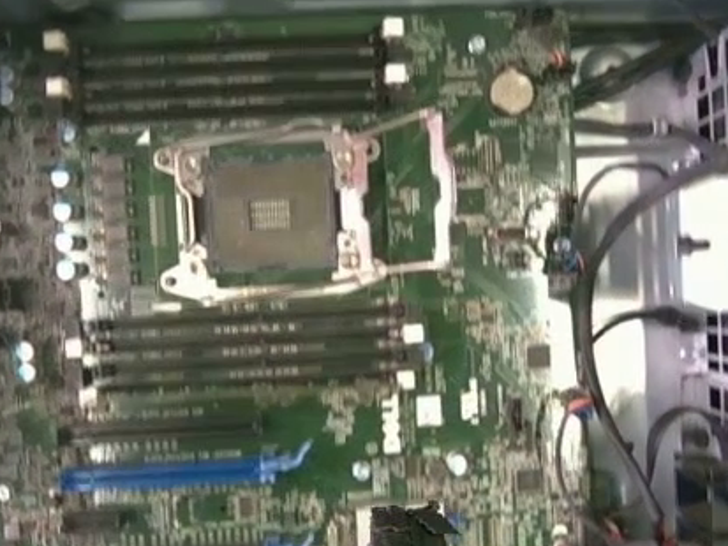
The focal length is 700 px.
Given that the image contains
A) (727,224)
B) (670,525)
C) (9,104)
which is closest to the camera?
(727,224)

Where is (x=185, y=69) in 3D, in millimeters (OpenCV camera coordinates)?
(-80, -92, 321)

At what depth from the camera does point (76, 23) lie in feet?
1.05

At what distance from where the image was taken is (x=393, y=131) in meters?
0.32

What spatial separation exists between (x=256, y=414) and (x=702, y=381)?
21.8 centimetres

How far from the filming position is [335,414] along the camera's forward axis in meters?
0.32

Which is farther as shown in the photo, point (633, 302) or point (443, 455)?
point (633, 302)

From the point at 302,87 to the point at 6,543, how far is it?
250 millimetres

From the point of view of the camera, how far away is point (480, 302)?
323 mm

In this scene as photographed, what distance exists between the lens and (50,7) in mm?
308

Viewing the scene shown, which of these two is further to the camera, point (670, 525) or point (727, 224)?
point (670, 525)

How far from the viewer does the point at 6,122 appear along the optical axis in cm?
32.0

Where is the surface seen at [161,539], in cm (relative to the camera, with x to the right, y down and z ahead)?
(-9.4, 12.3, 31.4)

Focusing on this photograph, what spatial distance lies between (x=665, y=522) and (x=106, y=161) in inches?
11.79

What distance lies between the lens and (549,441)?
12.61 inches

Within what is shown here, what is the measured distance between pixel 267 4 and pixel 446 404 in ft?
0.65

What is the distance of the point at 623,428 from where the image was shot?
1.107ft

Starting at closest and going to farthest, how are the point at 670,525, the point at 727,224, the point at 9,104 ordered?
1. the point at 727,224
2. the point at 670,525
3. the point at 9,104

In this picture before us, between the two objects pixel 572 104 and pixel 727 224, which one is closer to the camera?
pixel 727 224

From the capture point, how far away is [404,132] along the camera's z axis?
323mm

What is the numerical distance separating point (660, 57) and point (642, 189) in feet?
0.21

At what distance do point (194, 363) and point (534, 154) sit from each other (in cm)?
18.4

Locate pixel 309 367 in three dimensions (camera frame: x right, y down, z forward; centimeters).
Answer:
(-2.5, 4.3, 31.5)
